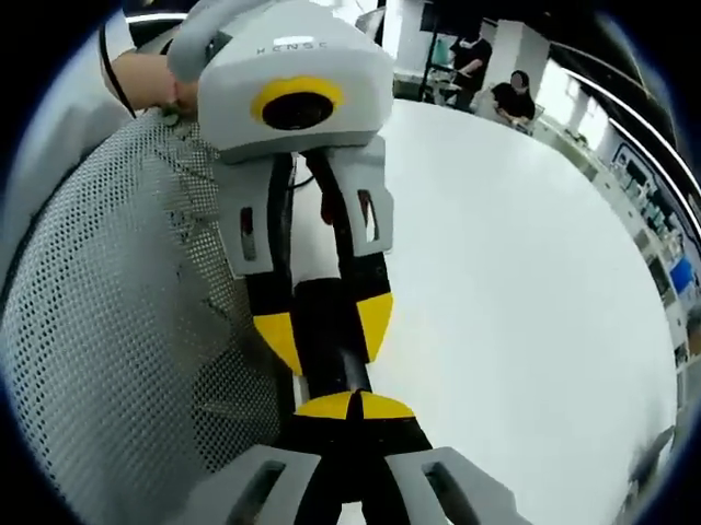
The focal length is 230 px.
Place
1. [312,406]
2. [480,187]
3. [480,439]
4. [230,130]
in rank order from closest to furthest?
[230,130] < [312,406] < [480,439] < [480,187]

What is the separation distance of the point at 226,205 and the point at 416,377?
0.515 feet

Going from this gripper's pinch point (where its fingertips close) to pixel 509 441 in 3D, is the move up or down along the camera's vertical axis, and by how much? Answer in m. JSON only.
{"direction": "down", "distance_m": 0.070}

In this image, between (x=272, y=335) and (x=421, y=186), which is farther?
(x=421, y=186)

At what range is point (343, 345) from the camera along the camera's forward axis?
147 mm

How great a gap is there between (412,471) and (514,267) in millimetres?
234

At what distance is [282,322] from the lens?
130 millimetres

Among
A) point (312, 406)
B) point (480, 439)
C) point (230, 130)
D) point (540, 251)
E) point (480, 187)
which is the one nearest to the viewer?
point (230, 130)

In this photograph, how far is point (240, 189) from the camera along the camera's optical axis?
0.317ft

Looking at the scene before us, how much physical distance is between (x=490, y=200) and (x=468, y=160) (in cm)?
12.4

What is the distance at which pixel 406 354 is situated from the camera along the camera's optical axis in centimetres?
15.4

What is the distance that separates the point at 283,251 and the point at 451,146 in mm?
411

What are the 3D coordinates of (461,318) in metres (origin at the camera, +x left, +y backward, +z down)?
(-0.088, -0.170, 0.033)

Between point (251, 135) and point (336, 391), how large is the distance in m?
0.142

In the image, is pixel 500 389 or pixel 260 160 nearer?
pixel 260 160

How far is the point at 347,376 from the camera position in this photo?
0.136 metres

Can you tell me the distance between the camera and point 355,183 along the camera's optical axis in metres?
0.107

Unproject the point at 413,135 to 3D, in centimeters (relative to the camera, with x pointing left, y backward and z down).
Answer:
(-11.8, -37.3, -27.8)

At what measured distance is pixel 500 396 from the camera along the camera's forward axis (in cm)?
13.4

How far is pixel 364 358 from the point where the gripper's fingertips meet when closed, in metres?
0.021

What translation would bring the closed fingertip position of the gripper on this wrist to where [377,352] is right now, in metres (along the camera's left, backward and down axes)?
(-0.005, -0.018, -0.006)

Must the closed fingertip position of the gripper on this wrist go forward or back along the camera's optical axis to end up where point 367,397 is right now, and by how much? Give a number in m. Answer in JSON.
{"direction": "back", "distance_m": 0.028}

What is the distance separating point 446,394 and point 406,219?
0.556 feet

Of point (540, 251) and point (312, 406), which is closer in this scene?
point (312, 406)

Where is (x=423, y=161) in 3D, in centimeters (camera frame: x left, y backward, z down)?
(-10.8, -30.9, -17.9)

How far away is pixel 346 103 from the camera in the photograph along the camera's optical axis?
58 millimetres

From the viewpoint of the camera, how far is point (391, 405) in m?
0.091
